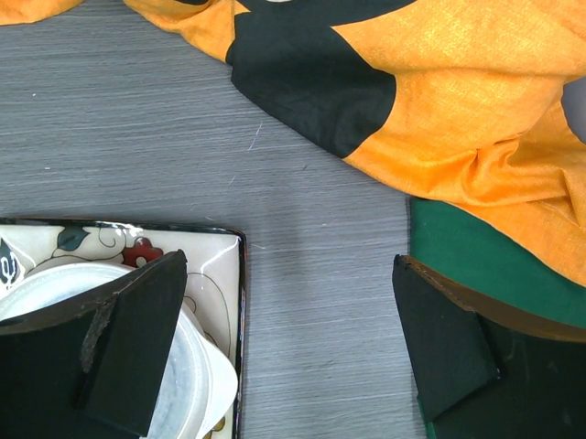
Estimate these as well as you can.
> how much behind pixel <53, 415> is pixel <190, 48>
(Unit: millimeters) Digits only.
240
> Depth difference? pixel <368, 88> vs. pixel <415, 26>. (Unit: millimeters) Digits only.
52
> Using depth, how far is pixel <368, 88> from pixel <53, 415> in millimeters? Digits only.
254
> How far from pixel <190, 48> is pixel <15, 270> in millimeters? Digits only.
234
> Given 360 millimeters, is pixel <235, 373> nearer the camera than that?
yep
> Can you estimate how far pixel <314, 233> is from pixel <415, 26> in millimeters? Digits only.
171
